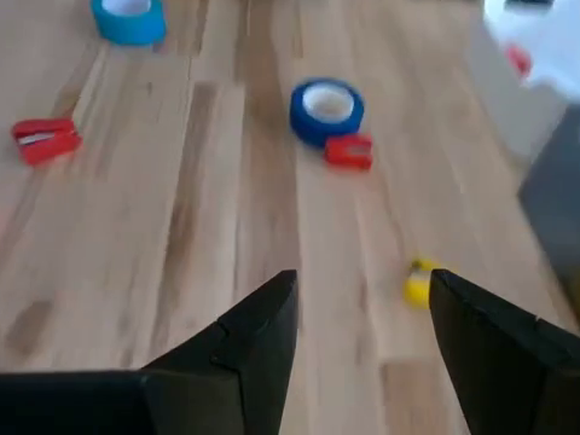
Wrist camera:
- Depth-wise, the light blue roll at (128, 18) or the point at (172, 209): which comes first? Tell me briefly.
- Closer: the point at (172, 209)
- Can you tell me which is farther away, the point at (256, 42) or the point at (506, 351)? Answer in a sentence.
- It's the point at (256, 42).
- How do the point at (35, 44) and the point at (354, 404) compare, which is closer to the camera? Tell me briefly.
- The point at (354, 404).
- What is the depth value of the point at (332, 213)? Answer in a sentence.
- I'd estimate 288 mm.
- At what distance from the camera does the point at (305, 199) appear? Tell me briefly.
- Maybe 293 mm.
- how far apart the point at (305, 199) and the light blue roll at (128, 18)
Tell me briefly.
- Straight line: 235 mm.
